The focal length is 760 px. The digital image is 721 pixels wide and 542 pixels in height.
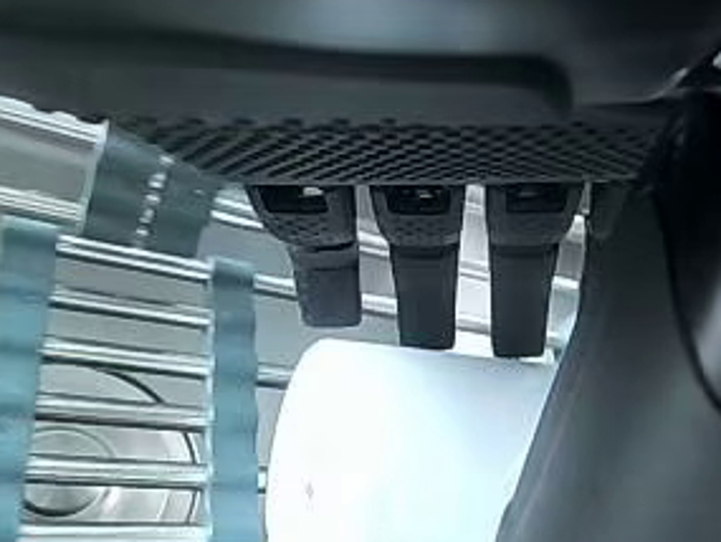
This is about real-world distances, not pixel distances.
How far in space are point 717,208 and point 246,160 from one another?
5.7cm

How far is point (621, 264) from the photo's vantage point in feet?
0.210

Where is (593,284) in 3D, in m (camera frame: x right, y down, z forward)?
(0.022, 0.001, 0.070)

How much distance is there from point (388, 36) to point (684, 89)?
0.025 meters

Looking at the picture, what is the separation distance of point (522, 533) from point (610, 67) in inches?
1.95

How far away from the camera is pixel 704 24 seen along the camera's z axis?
0.164 feet

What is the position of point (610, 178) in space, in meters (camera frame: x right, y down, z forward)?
(0.031, -0.011, 0.092)

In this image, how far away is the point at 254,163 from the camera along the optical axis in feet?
0.310

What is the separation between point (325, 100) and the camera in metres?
0.063

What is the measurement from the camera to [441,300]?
6.52 inches

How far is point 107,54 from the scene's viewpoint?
2.34 inches

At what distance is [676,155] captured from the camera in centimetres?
6.0

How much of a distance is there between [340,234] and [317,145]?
0.067 m

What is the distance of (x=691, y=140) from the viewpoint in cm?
5.8

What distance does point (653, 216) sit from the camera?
0.198 feet

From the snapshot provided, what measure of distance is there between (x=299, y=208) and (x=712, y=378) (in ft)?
0.339

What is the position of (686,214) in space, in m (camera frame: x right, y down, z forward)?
(0.025, -0.004, 0.056)
